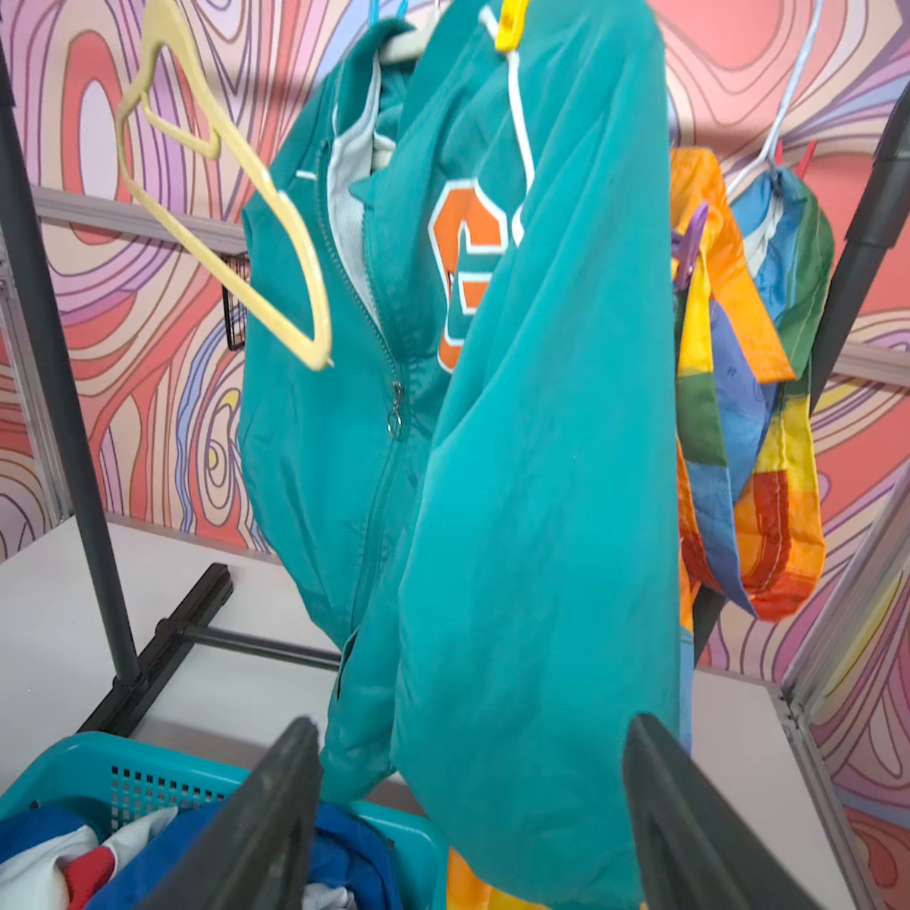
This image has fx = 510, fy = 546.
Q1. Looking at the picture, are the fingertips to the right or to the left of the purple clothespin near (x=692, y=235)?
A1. left

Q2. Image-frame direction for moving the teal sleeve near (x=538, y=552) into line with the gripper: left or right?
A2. left

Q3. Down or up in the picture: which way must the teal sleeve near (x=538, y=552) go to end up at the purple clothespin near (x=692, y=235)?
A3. up

